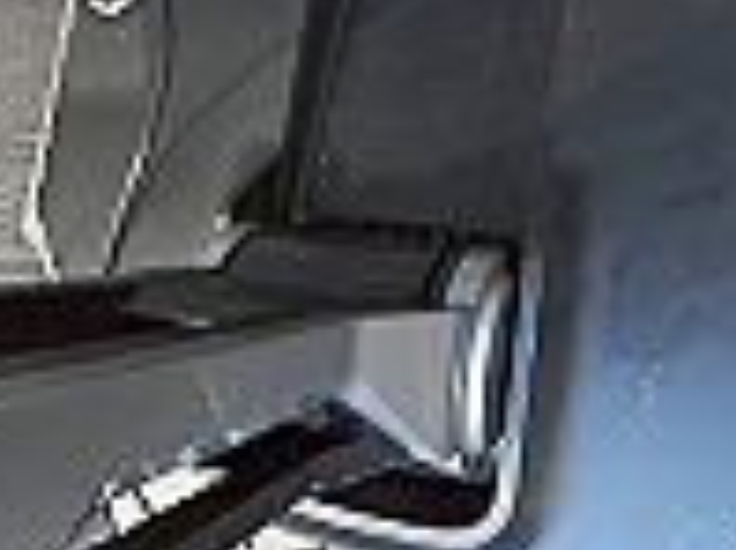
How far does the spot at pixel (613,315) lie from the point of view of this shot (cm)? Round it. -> 37 centimeters
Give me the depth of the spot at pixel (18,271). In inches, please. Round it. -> 39 inches
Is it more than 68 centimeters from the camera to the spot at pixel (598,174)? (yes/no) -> No
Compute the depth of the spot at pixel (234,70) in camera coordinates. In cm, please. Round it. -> 50 centimeters
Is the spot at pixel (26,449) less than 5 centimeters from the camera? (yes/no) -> No
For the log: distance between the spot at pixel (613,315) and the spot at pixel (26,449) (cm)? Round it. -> 32 centimeters
